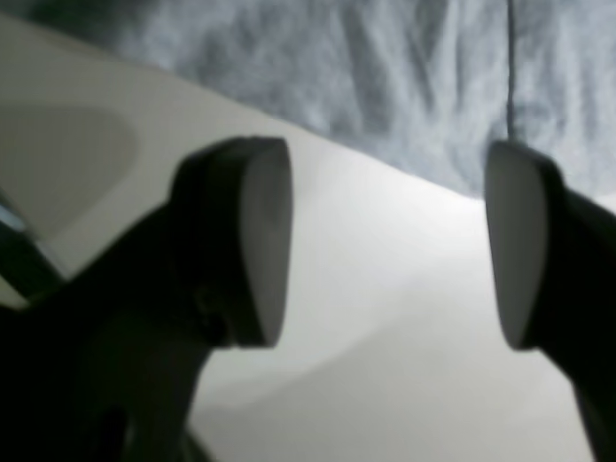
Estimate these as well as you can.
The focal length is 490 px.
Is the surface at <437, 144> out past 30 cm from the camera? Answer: no
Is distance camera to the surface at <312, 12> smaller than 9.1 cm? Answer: no
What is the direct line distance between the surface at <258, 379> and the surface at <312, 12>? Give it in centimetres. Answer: 15.9
